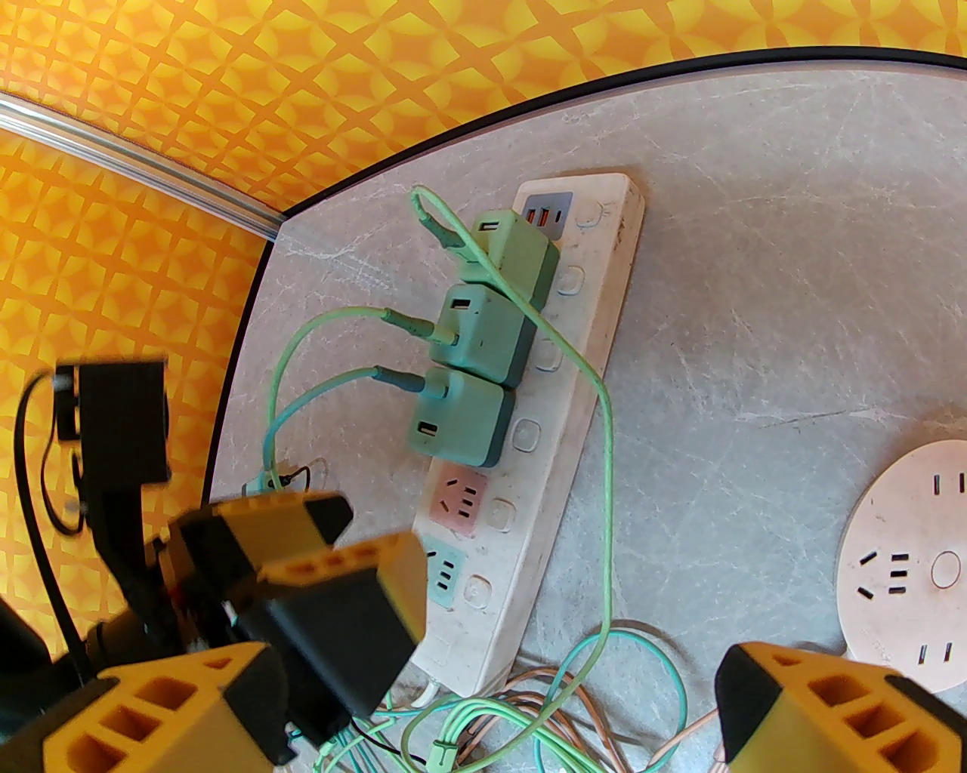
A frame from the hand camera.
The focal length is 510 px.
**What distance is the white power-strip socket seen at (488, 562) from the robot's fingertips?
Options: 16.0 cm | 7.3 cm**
16.0 cm

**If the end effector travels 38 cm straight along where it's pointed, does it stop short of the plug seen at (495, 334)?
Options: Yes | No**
No

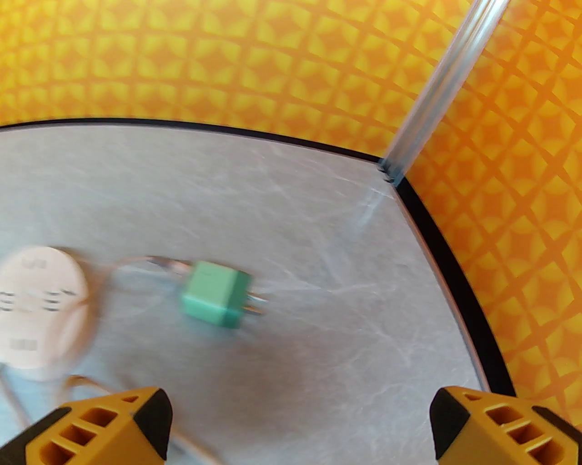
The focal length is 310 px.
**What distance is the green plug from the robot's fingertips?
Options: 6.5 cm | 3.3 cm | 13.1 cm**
13.1 cm

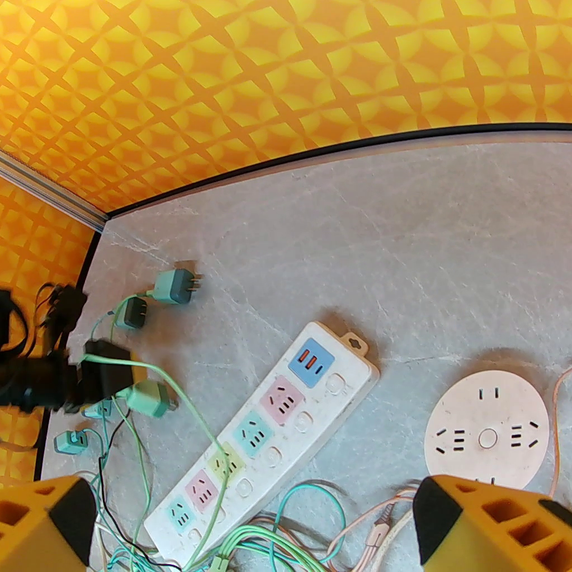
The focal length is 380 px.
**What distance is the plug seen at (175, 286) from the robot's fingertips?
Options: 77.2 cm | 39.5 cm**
39.5 cm

